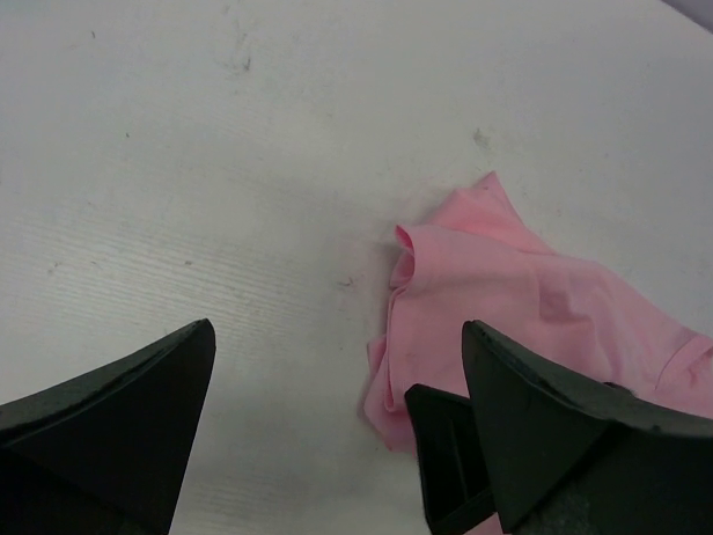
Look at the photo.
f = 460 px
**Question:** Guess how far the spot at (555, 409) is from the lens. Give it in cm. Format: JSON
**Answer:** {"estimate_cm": 8.1}

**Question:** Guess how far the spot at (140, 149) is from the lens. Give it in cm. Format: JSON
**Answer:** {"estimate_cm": 28.5}

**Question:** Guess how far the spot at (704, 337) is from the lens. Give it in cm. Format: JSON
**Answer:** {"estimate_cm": 38.9}

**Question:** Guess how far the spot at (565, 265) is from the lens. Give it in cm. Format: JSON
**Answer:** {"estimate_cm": 32.1}

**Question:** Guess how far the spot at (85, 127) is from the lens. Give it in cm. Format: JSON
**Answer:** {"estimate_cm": 27.6}

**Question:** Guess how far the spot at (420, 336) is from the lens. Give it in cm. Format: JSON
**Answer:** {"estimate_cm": 30.5}

